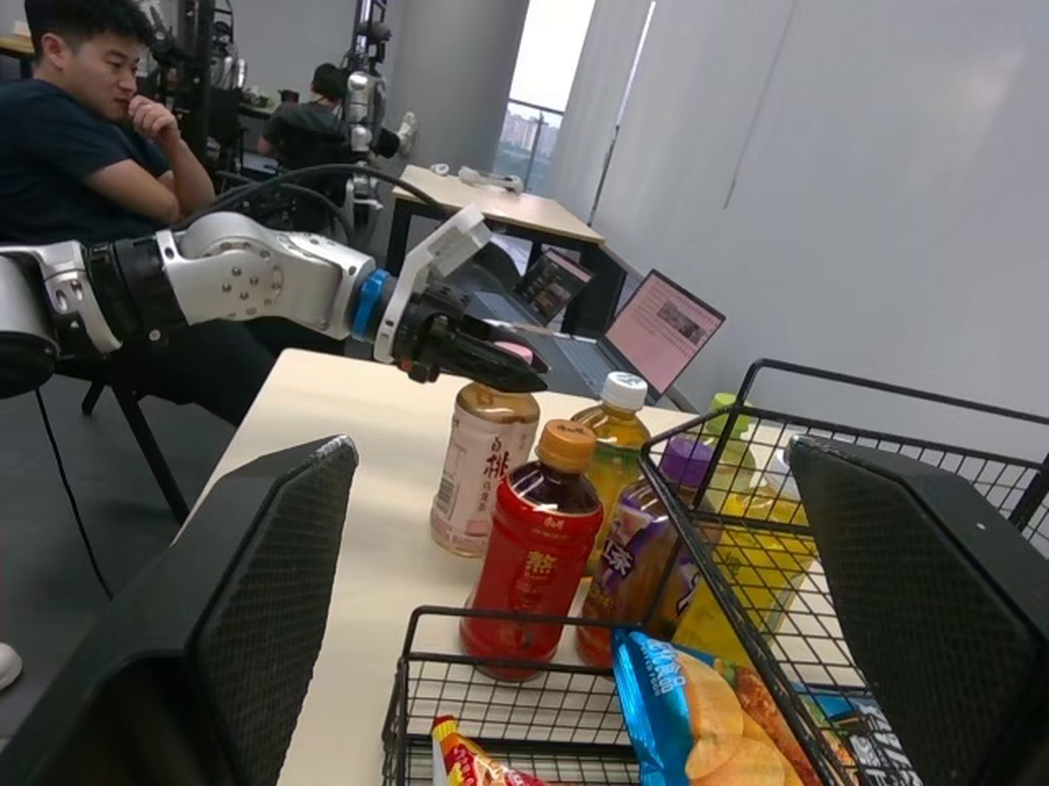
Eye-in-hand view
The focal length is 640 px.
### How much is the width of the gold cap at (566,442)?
approx. 2.9 centimetres

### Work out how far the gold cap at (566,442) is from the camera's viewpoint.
approx. 34.3 centimetres

